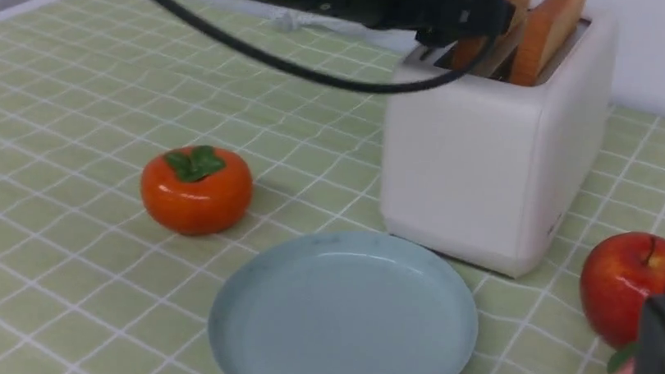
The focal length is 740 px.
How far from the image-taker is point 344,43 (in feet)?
3.233

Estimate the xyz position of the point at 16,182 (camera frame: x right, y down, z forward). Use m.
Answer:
(-0.293, -0.004, 0.723)

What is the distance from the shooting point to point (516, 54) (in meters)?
0.503

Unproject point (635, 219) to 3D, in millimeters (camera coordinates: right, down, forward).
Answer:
(270, 29, 646)

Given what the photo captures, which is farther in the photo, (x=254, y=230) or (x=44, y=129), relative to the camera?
(x=44, y=129)

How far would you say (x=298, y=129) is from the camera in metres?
0.796

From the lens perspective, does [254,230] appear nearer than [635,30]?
Yes

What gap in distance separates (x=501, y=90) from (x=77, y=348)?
0.343 metres

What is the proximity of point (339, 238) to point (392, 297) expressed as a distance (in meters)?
0.073

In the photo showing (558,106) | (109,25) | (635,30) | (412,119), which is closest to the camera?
(558,106)

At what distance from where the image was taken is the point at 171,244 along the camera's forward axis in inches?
24.97

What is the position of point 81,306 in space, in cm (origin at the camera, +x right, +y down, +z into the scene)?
(-18.6, 8.8, 57.7)

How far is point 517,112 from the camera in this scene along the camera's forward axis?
1.585 ft

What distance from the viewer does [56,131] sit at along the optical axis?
80.7 centimetres

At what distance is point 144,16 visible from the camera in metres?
1.085

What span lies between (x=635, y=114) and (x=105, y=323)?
0.586m

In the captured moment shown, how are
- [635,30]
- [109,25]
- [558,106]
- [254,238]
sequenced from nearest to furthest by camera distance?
[558,106] → [254,238] → [635,30] → [109,25]

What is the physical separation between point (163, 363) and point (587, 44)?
0.385 m

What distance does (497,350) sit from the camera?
517 millimetres

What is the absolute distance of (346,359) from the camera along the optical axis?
0.515 metres

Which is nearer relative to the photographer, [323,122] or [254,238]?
[254,238]

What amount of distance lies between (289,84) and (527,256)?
1.428 feet

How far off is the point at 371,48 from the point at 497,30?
50.1 cm
